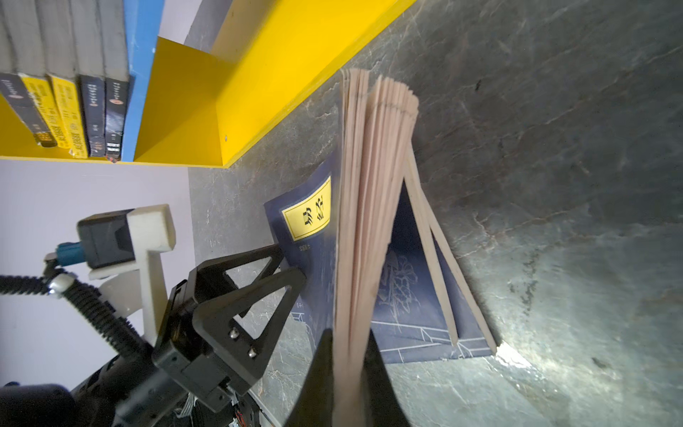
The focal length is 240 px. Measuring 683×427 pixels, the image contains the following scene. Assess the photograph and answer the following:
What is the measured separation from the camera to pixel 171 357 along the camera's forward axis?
15.5cm

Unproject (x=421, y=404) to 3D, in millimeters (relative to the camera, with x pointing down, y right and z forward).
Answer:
(142, 58, 182)

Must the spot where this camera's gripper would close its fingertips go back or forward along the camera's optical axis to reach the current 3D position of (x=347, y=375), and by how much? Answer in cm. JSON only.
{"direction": "back", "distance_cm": 2.0}

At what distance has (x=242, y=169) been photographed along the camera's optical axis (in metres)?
0.395

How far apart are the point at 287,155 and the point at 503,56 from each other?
228 millimetres

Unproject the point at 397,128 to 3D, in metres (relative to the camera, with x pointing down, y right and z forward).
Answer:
(-0.023, 0.017, 0.077)

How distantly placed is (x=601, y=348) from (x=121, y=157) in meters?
0.490

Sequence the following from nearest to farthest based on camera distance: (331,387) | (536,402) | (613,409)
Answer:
(331,387) < (613,409) < (536,402)

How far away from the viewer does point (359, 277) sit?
0.077 meters

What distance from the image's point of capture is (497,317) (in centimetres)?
14.3

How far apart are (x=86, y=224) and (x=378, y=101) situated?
0.192 m

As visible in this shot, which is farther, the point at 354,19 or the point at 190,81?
the point at 190,81

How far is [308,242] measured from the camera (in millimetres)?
225

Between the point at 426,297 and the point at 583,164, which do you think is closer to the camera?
the point at 583,164

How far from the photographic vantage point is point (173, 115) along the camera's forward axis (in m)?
0.379

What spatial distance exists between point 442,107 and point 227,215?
1.398 ft

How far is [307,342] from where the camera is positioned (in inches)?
11.32

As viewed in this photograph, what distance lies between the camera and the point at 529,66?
4.94 inches

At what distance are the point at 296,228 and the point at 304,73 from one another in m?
0.148

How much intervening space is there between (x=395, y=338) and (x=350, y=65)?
215 mm

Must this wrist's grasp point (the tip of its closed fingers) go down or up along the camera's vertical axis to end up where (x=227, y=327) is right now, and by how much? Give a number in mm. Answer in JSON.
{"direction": "down", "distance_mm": 28}

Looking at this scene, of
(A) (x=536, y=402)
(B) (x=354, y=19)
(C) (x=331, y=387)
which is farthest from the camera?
(B) (x=354, y=19)

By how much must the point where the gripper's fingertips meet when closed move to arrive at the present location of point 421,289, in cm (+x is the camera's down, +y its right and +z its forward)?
(0.0, 4.9, 5.9)

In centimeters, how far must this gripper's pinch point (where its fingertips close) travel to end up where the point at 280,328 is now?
11.7

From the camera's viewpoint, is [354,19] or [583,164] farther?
[354,19]

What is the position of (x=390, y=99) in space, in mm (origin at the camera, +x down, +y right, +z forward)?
(-31, 14, 76)

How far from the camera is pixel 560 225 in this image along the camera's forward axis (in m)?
0.120
